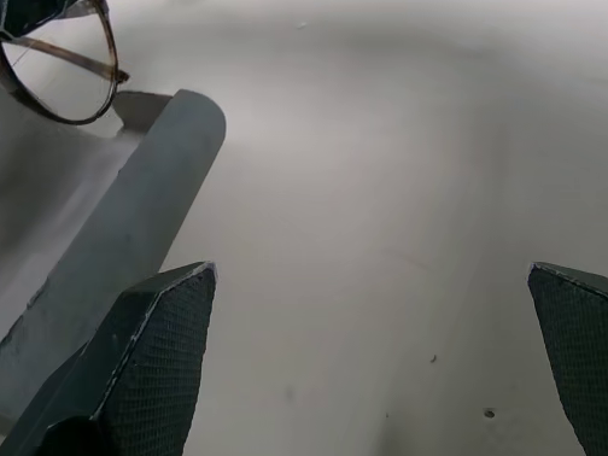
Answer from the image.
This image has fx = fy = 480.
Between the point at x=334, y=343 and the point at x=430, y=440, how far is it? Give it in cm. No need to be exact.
I'd say 4 cm.
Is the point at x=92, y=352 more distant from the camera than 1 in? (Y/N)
Y.
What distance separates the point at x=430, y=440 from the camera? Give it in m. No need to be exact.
I'd estimate 0.13 m.
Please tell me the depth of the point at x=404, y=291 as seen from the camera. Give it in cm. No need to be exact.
It's about 17 cm away.
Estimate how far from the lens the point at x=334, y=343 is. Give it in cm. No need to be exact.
Looks like 16 cm.
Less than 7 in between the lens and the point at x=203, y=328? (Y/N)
Y.
